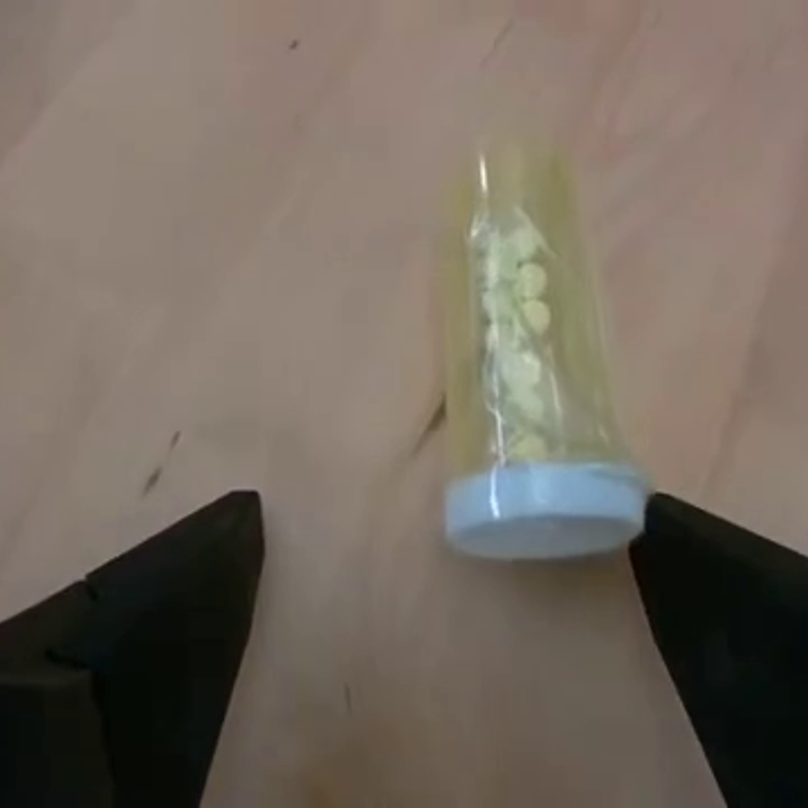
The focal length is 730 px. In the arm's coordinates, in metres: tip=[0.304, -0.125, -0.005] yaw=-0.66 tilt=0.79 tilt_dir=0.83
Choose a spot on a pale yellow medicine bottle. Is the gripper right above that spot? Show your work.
Pale yellow medicine bottle: pixel (542, 369)
Where the gripper would land: (441, 537)
Error right in the image ≈ 0.014 m
Error up in the image ≈ 0.022 m
Image right, in the arm's axes = (cos(yaw), sin(yaw)) = (cos(-0.66), sin(-0.66)) = (0.790, -0.613)
Image up, in the arm's axes = (-sin(yaw), cos(yaw)) = (0.613, 0.790)
Move = error right × image right + error up × image up = 0.014 × (0.790, -0.613) + 0.022 × (0.613, 0.790) = (0.025, 0.009) m
New position = tip + move = (0.304, -0.125) + (0.025, 0.009) = (0.329, -0.116) m
Distance to move = √(0.025² + 0.009²) = 0.027 m
Lined up (within 0.02 m)? 0.027 ≥ 0.02, so no
